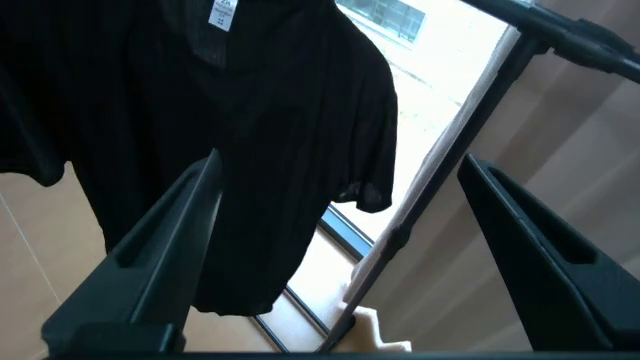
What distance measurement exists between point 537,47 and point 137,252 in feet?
1.071

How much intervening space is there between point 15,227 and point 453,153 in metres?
1.571

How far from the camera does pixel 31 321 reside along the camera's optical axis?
1.030 metres

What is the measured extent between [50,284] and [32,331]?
156 millimetres

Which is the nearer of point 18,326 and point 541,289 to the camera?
point 541,289

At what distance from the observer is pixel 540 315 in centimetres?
9.8

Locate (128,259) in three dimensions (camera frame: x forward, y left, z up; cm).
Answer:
(8.8, 5.2, -2.2)

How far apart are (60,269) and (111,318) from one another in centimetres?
142.6

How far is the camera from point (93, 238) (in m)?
1.249

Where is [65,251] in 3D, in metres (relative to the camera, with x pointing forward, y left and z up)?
(1.193, 0.952, -0.274)

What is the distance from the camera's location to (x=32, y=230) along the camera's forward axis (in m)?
1.216

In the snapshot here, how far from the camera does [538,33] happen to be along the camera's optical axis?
0.845ft

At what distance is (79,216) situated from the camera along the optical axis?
1294 mm

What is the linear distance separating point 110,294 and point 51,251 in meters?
1.475

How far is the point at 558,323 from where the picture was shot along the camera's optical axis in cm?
9.0

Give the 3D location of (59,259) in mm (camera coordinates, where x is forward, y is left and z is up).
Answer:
(1170, 956, -298)

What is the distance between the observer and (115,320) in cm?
7.2

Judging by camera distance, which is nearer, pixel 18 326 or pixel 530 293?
pixel 530 293

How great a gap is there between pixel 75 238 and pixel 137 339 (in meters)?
1.485

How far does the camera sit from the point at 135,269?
3.33 inches
